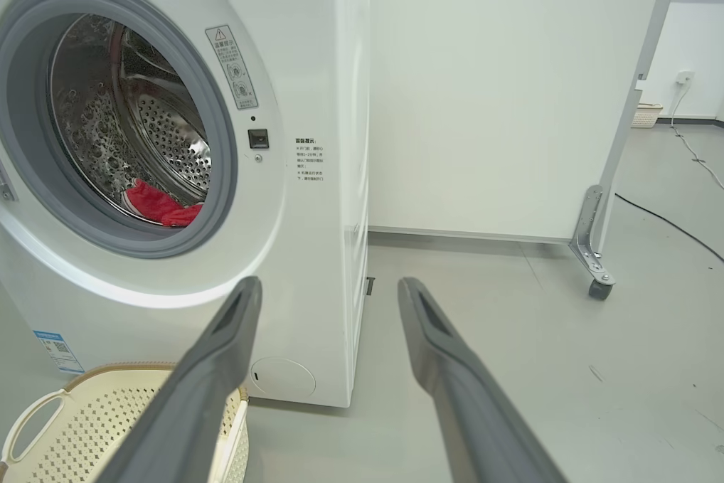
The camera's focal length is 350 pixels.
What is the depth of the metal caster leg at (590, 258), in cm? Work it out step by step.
Real span ≈ 23.6 cm
Edges: (583, 201), (596, 298)
Span in pixels = √((596 - 583)² + (298 - 201)²) = 98 px
Depth = focal length · real span / span in pixels = 350 · 23.6 / 98 = 84.3 cm
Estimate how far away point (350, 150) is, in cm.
38.4
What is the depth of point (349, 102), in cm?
36.0
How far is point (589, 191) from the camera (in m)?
0.820
